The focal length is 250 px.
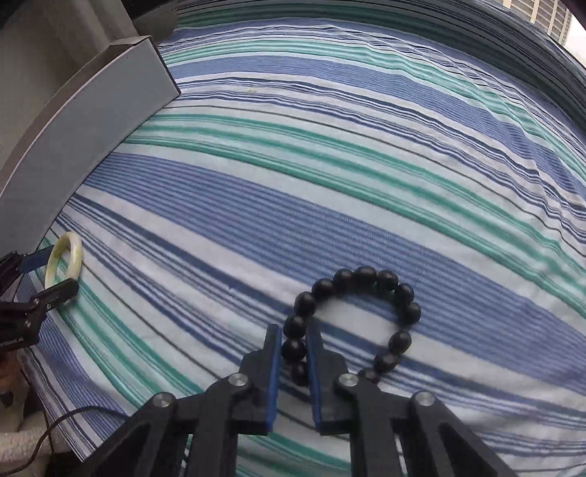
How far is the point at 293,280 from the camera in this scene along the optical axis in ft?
0.490

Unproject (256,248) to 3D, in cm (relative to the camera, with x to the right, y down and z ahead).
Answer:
(-2.4, 0.6, 16.1)

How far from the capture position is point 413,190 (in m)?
0.164

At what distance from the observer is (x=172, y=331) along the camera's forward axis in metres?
0.145

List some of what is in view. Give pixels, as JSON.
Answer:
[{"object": "black bead bracelet", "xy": [377, 310]}]

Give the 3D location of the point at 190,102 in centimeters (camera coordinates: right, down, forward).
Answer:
(-12.2, -16.8, 25.0)

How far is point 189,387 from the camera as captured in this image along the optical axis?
0.128 metres

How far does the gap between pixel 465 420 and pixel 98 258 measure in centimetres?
31.8

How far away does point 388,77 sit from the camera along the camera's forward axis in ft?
0.745

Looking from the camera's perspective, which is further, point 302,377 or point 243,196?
point 243,196

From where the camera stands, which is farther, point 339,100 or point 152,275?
point 339,100

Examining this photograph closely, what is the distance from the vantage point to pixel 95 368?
136 mm

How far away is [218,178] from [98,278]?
14.3cm

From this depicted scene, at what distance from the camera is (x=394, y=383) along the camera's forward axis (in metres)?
0.116

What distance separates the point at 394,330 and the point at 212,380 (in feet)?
0.376

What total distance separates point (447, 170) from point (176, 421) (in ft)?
0.743

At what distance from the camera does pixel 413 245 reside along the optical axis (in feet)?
0.487

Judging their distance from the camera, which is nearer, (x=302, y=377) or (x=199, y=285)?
(x=302, y=377)
